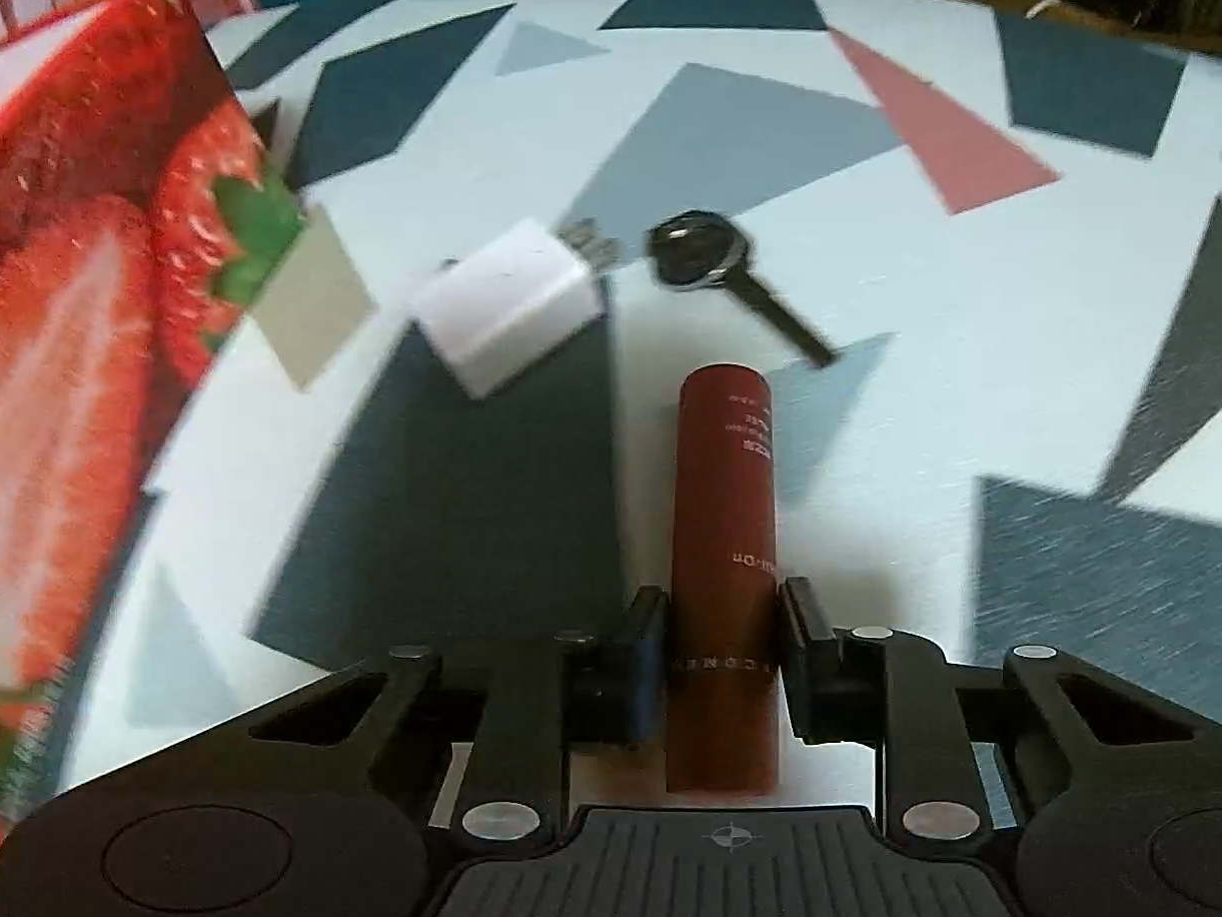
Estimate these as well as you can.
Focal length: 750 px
Input: Putting the white charger into the spot the maroon tube currently occupies means moving it which way in the image, right or left?
(a) right
(b) left
Output: (a) right
Input: Should I tell a person facing the camera to turn to their left from the maroon tube to find the white charger?
(a) yes
(b) no
Output: (b) no
Input: Is it true that the maroon tube is closer to the camera than the white charger?
(a) no
(b) yes
Output: (b) yes
Input: Adding atmospheric haze in post, where far objects fade toward gray, which of the white charger or the maroon tube would fade more toward gray?
(a) the white charger
(b) the maroon tube
Output: (a) the white charger
Input: A caption banner slides in from one edge of the photo. From which edge, top or bottom, must it come to cover the maroon tube before the white charger?
(a) bottom
(b) top
Output: (a) bottom
